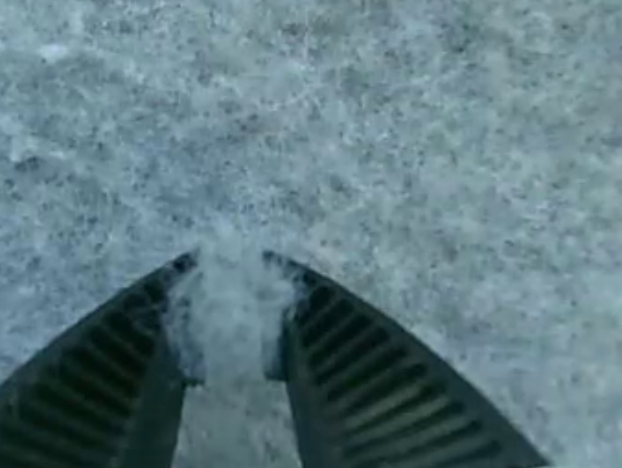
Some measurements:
Please verify whether the lens is less than 10 cm from the surface at column 254, row 439. Answer yes or no.
Answer:
no
What's the depth to the surface at column 302, row 218 (centimetres)? Tell me briefly.
Answer:
About 13.2 cm from the camera.
Can you tell how far the surface at column 194, row 152 is from the camera (centimetres)? Tell me briefly.
Answer:
Roughly 13.1 cm from the viewpoint.
depth of the surface at column 245, row 152
(Unit: centimetres) Tell me briefly.
Answer:
Roughly 13.1 cm from the viewpoint.
Tell me the distance from the viewpoint to the surface at column 159, row 102. (Unit: centimetres) Tell me briefly.
Answer:
Looks like 13.0 cm.
In this picture, how far from the camera is the surface at column 361, row 258 (centimetres)? Tell me briefly.
Answer:
Approximately 13.2 cm.
Estimate depth: the surface at column 341, row 240. (Unit: centimetres) Answer in a sentence.
Answer:
Its depth is about 13.2 cm.
